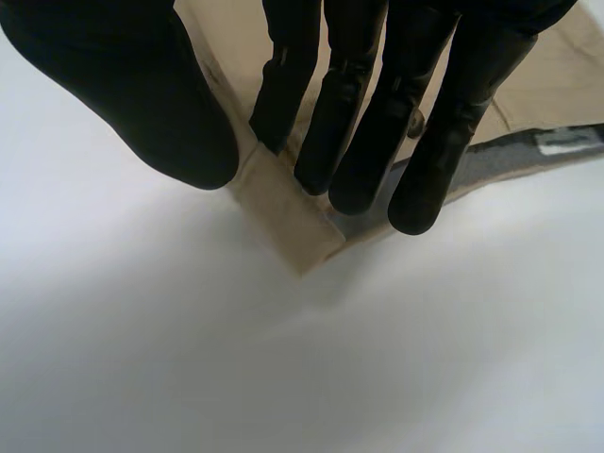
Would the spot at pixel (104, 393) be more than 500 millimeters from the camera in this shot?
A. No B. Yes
A
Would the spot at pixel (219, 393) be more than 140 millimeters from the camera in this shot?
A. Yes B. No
A
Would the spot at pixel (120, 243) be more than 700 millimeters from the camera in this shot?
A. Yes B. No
B
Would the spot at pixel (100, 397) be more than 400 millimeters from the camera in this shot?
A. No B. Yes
A
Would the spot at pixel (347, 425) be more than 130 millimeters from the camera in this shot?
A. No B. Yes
B
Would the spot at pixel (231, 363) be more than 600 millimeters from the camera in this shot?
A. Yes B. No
B
